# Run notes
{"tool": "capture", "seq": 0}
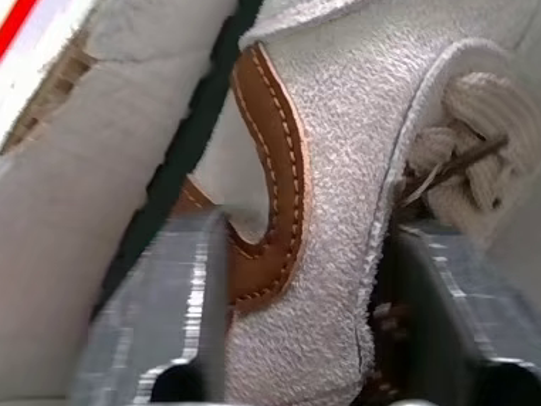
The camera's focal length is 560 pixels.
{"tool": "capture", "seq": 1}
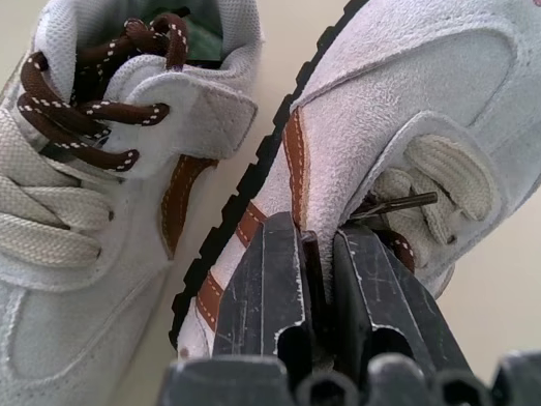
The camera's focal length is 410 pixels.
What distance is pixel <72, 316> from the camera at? 0.116 meters
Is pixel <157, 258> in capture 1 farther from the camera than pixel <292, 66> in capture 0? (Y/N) Y
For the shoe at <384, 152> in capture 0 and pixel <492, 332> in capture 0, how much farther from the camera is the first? 0.022 meters
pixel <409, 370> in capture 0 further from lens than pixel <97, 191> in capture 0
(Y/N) N
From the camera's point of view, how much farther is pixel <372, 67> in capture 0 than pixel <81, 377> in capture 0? 0.028 meters
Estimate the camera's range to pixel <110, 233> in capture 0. 0.105 meters
